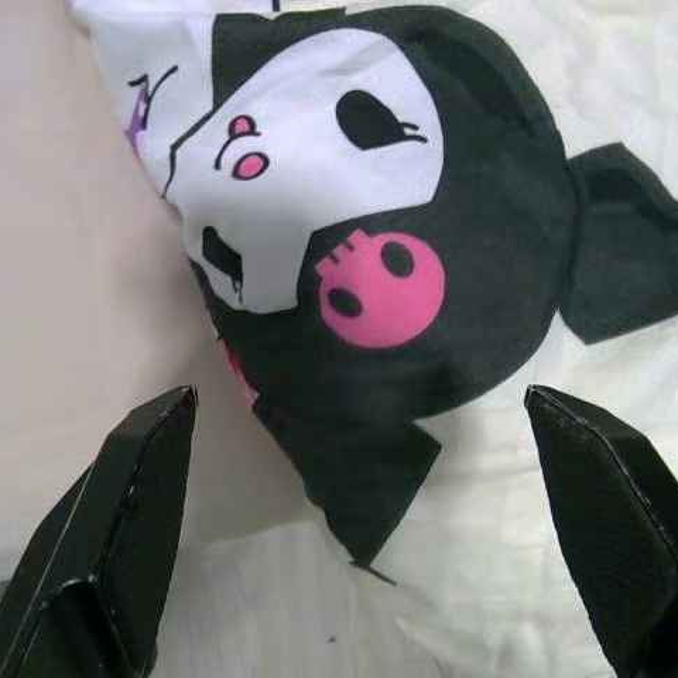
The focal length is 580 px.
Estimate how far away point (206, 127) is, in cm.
16.2
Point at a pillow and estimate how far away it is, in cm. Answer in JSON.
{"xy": [406, 254], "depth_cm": 15.6}
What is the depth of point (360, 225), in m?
0.157
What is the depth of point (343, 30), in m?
0.157
